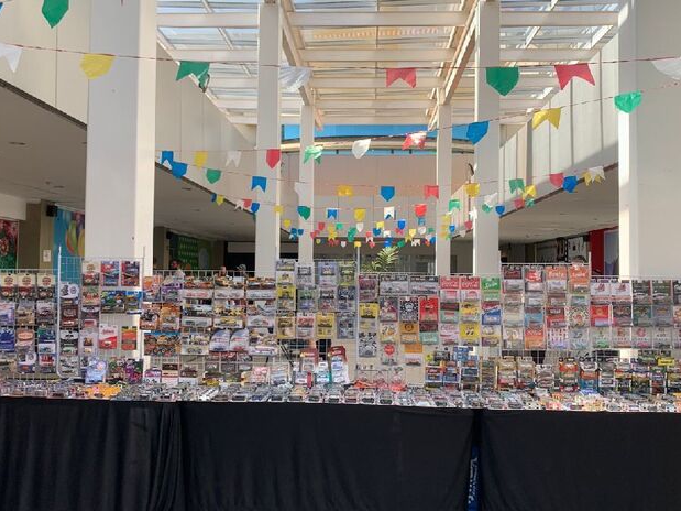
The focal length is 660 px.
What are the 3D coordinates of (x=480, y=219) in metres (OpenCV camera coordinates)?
(2.29, -0.59, 10.81)

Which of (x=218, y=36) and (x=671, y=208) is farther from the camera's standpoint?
(x=218, y=36)

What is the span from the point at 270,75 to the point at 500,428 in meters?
7.69

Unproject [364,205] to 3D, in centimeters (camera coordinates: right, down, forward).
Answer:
(80, -165, 2173)

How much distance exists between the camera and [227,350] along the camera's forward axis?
416 cm

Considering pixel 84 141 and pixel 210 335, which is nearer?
pixel 210 335

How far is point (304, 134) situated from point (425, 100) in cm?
399

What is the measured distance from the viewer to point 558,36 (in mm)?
13197

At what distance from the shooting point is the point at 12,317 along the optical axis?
416 centimetres

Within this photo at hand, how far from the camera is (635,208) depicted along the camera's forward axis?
4.77 meters

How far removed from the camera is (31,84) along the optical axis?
18.1 ft

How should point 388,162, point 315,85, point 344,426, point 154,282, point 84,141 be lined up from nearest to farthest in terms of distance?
1. point 344,426
2. point 154,282
3. point 84,141
4. point 315,85
5. point 388,162

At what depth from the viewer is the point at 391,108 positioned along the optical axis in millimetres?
18475

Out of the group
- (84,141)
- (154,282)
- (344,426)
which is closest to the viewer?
(344,426)

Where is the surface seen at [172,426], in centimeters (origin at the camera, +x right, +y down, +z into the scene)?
(-92, 93, 360)

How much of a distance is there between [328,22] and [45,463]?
9.35 meters

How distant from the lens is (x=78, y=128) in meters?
6.75

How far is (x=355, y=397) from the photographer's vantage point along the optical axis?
12.2 feet

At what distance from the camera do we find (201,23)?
11.7m

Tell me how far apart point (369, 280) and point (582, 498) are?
5.60ft

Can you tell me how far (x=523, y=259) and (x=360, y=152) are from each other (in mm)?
24910

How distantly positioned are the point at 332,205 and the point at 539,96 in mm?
7400

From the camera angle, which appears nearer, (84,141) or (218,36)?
(84,141)
